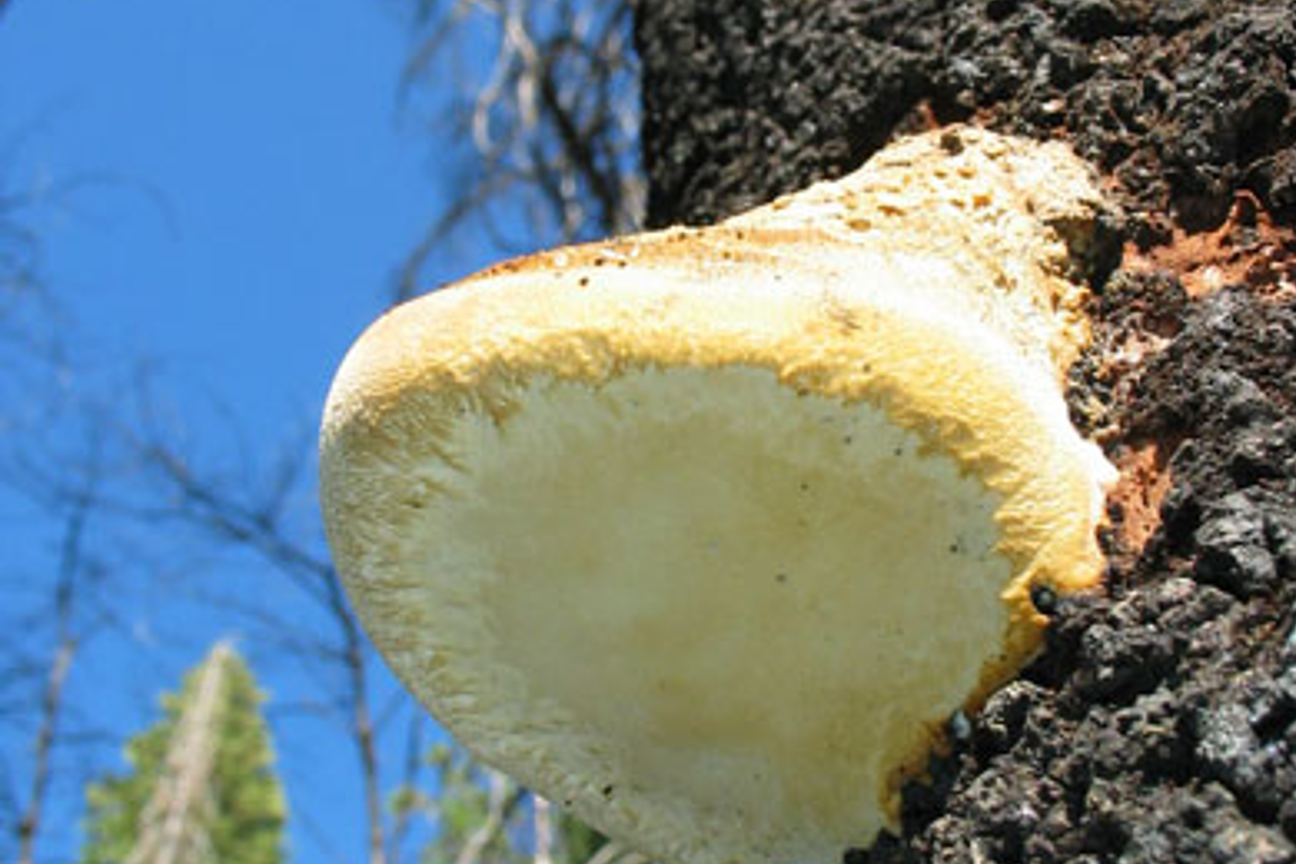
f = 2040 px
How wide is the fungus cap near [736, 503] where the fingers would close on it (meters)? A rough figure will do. 0.11
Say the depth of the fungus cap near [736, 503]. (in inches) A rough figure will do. 12
